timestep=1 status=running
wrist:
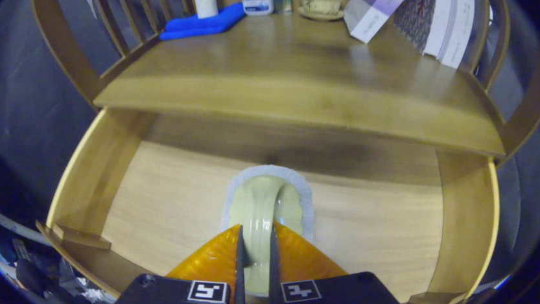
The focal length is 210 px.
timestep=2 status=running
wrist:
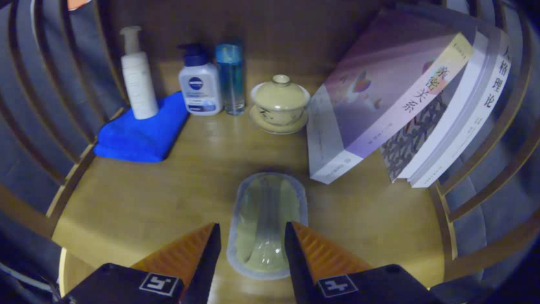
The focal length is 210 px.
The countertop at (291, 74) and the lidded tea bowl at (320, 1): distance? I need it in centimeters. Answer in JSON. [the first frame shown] {"answer_cm": 21.4}
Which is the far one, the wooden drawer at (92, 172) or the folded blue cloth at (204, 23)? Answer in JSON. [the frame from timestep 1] {"answer": "folded blue cloth"}
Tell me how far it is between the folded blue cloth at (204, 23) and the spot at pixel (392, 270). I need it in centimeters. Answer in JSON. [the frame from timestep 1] {"answer_cm": 50.9}
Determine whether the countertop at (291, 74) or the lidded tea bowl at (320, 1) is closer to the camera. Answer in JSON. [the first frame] {"answer": "countertop"}
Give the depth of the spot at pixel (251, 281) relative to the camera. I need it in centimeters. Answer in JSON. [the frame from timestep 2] {"answer_cm": 16.0}
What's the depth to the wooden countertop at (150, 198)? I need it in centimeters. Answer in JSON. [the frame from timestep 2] {"answer_cm": 21.5}
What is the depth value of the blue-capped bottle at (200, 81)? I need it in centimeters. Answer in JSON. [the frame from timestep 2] {"answer_cm": 26.8}
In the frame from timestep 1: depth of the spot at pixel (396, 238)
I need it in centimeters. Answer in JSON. {"answer_cm": 21.0}
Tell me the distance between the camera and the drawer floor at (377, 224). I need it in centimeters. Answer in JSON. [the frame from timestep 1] {"answer_cm": 22.4}
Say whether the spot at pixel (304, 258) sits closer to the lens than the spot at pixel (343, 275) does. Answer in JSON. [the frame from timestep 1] {"answer": false}
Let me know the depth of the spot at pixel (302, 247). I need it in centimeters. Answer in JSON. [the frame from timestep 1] {"answer_cm": 10.6}
